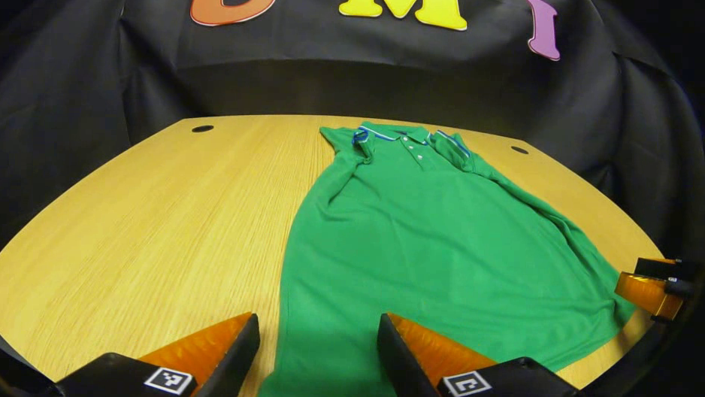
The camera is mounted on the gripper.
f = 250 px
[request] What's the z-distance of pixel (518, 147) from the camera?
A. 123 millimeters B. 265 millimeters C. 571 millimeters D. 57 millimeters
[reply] C
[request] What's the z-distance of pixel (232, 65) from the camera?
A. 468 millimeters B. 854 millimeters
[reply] A
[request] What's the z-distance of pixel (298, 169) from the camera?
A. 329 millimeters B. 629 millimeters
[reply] A
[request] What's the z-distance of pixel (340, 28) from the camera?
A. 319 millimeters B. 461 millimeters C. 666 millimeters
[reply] B
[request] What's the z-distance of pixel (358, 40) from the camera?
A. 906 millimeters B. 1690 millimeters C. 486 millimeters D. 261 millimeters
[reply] C
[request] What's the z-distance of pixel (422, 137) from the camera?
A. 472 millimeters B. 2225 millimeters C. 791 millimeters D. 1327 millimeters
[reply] A
